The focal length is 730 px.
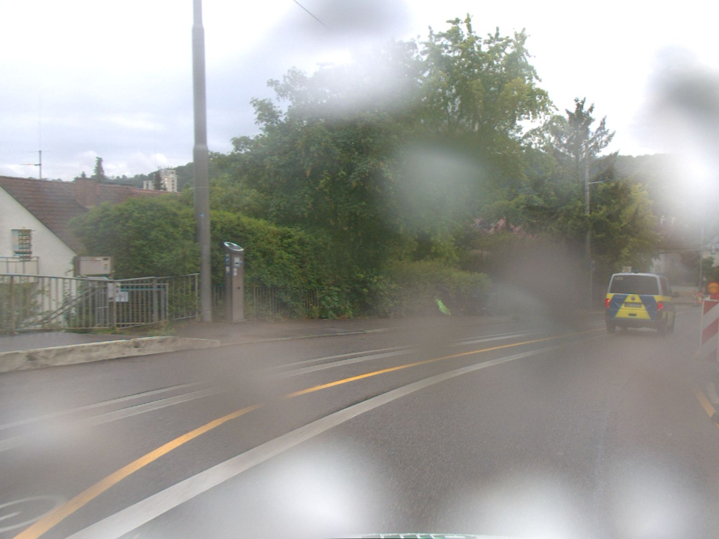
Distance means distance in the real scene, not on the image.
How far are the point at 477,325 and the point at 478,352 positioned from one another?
919 centimetres

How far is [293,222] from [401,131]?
413 cm

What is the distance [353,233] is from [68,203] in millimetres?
22695

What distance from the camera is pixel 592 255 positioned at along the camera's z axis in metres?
49.1

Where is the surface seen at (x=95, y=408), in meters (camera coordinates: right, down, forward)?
(-2.64, 1.32, 7.32)

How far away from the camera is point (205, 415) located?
7.24 meters

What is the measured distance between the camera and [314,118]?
72.2ft

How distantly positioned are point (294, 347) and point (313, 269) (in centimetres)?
737

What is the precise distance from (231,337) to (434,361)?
458 centimetres

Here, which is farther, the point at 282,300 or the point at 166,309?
the point at 282,300

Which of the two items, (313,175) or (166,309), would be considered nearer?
(166,309)

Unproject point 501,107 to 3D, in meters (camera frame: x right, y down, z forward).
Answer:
(6.96, -7.58, 35.37)

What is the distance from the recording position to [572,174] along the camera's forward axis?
165ft

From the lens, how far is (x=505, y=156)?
3676cm

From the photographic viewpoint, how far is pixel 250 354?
1216cm

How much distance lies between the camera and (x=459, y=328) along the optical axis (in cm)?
2147

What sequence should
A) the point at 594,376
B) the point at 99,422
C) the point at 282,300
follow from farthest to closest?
the point at 282,300, the point at 594,376, the point at 99,422

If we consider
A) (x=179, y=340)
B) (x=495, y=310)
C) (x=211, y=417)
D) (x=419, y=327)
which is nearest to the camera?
(x=211, y=417)

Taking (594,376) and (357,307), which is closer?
(594,376)

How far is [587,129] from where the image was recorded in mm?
49901

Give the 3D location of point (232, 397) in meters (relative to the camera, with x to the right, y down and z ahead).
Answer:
(-1.45, 1.39, 8.33)

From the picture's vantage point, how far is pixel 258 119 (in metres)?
25.4

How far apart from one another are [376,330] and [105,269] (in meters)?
7.15
